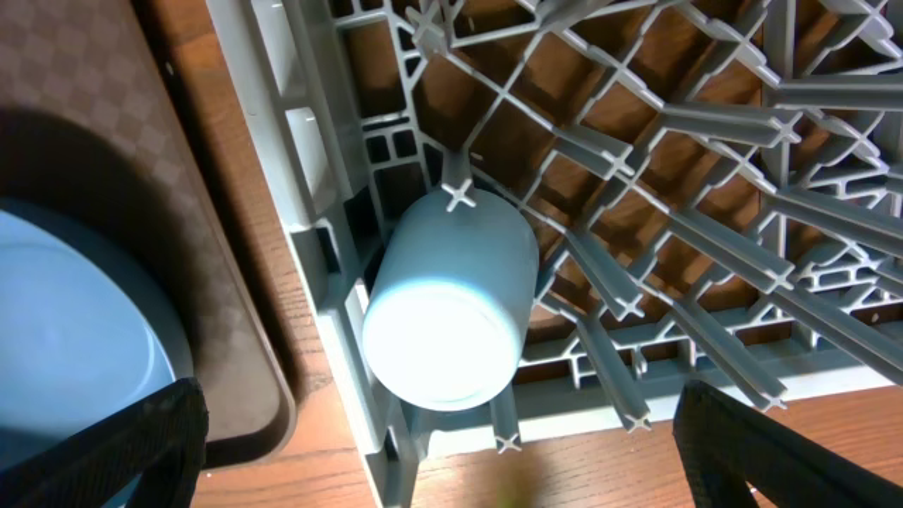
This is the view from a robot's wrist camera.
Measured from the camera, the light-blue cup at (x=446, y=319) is 6 inches away.
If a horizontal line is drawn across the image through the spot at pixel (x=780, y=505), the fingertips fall above it.
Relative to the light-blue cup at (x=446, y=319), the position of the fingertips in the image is lower.
